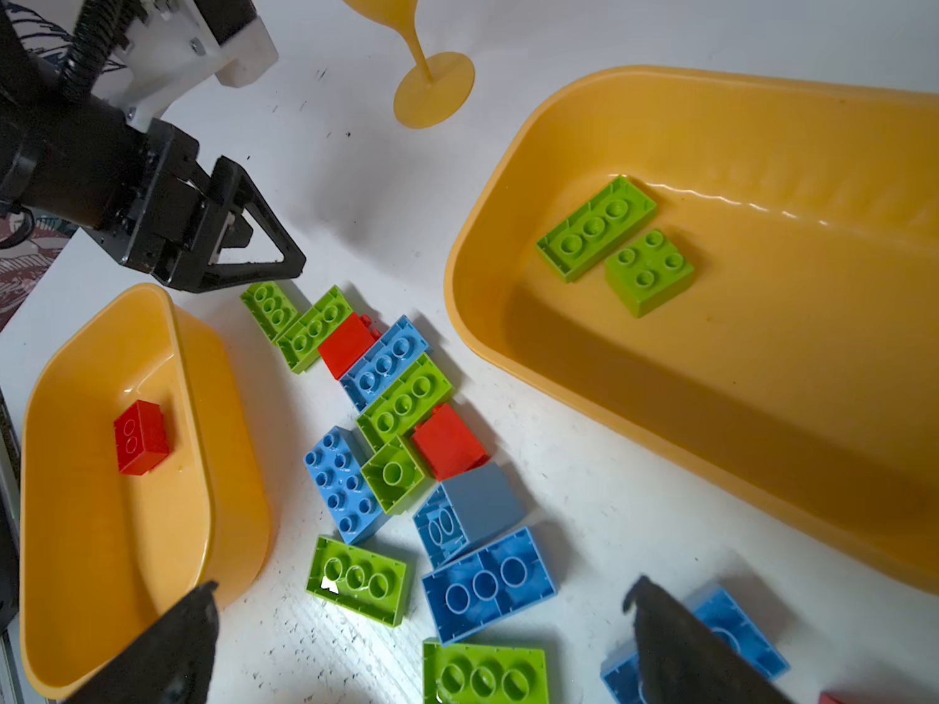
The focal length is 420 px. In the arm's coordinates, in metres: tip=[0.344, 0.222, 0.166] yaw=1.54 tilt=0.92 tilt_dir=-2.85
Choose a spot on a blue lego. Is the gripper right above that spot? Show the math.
Blue lego: pixel (497, 581)
Spot straight below the gripper: (527, 575)
Error right in the picture ≈ -0.014 m
Error up in the picture ≈ -0.002 m
Picture right, in the arm's axes = (cos(yaw), sin(yaw)) = (cos(1.54), sin(1.54)) = (0.031, 1.000)
Picture up, in the arm's axes = (-sin(yaw), cos(yaw)) = (-1.000, 0.031)
Move = error right × picture right + error up × picture up = -0.014 × (0.031, 1.000) + (-0.002) × (-1.000, 0.031) = (0.002, -0.014) m
Goal = tip + move = (0.344, 0.222) + (0.002, -0.014) = (0.346, 0.208) m
Distance to move = √(0.002² + (-0.014)²) = 0.014 m
Lined up (within 0.02 m)? 0.014 < 0.02, so yes
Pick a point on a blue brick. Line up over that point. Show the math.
Blue brick: pixel (472, 508)
Spot straight below the gripper: (527, 575)
Error right in the picture ≈ -0.022 m
Error up in the picture ≈ 0.029 m
Picture right, in the arm's axes = (cos(yaw), sin(yaw)) = (cos(1.54), sin(1.54)) = (0.031, 1.000)
Picture up, in the arm's axes = (-sin(yaw), cos(yaw)) = (-1.000, 0.031)
Move = error right × picture right + error up × picture up = -0.022 × (0.031, 1.000) + 0.029 × (-1.000, 0.031) = (-0.030, -0.021) m
Goal = tip + move = (0.344, 0.222) + (-0.030, -0.021) = (0.314, 0.201) m
Distance to move = √((-0.030)² + (-0.021)²) = 0.037 m
Already lined up (within 0.02 m)? 0.037 ≥ 0.02, so no
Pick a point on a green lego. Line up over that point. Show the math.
Green lego: pixel (621, 208)
Spot straight below the gripper: (527, 575)
Error right in the picture ≈ 0.074 m
Error up in the picture ≈ 0.188 m
Picture right, in the arm's axes = (cos(yaw), sin(yaw)) = (cos(1.54), sin(1.54)) = (0.031, 1.000)
Picture up, in the arm's axes = (-sin(yaw), cos(yaw)) = (-1.000, 0.031)
Move = error right × picture right + error up × picture up = 0.074 × (0.031, 1.000) + 0.188 × (-1.000, 0.031) = (-0.186, 0.080) m
Goal = tip + move = (0.344, 0.222) + (-0.186, 0.080) = (0.158, 0.302) m
Distance to move = √((-0.186)² + 0.080²) = 0.202 m
Already lined up (within 0.02 m)? 0.202 ≥ 0.02, so no
